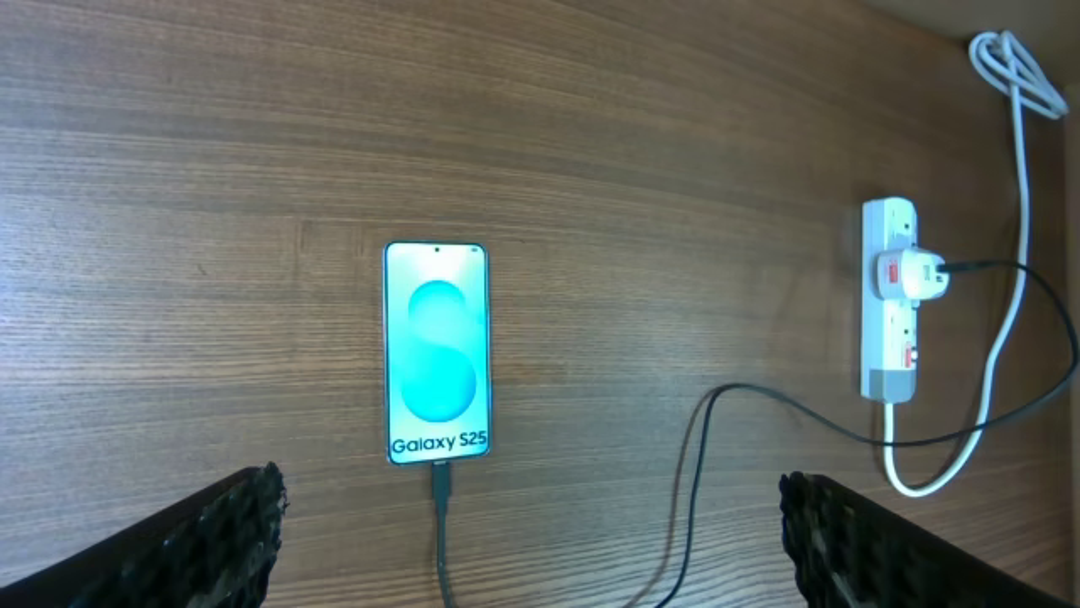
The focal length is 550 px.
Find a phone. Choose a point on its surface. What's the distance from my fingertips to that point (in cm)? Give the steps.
Where the fingertips would meet: pixel (535, 499), depth ≈ 9.5 cm
Phone: pixel (436, 321), depth ≈ 36.8 cm
Forward = object depth − fingertip depth = 36.8 − 9.5 = 27.3 cm
Right of the fingertips ≈ -6.9 cm
Down from the fingertips ≈ -2.3 cm
Total distance = √(forward² + right² + down²) = √(27.3² + (-6.9)² + (-2.3)²) = 28.3 cm
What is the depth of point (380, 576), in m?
0.353
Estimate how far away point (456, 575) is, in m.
0.374
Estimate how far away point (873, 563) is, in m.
0.076
